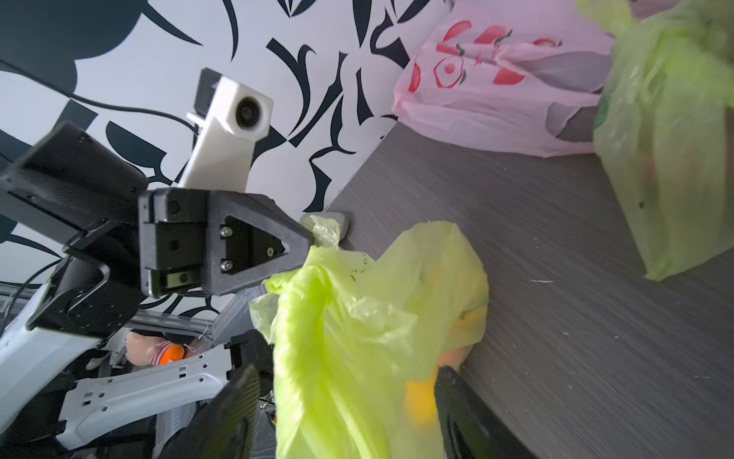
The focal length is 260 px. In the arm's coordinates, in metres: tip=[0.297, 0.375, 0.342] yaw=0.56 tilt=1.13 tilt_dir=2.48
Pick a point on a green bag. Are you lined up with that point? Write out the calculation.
Green bag: pixel (653, 46)
Going straight down, the gripper lands at: (506, 395)
Error right in the image ≈ 0.196 m
Error up in the image ≈ 0.223 m
Image right, in the arm's axes = (cos(yaw), sin(yaw)) = (cos(0.56), sin(0.56)) = (0.847, 0.531)
Image up, in the arm's axes = (-sin(yaw), cos(yaw)) = (-0.531, 0.847)
Move = error right * image right + error up * image up = 0.196 * (0.847, 0.531) + 0.223 * (-0.531, 0.847) = (0.048, 0.293) m
Target = tip + move = (0.297, 0.375) + (0.048, 0.293) = (0.345, 0.668) m
Length of the move = sqrt(0.048^2 + 0.293^2) = 0.297 m
Lined up (within 0.02 m)? 0.297 >= 0.02, so no
